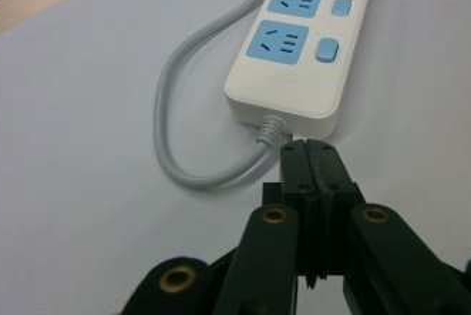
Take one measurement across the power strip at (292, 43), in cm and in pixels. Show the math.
Actual size ≈ 6.9 cm
Opposite edges: (250, 33), (350, 59)
Size in pixels = √((350 - 250)² + (59 - 33)²) = 103 px
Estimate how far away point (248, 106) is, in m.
0.18
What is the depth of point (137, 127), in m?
0.21
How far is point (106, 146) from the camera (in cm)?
21.0
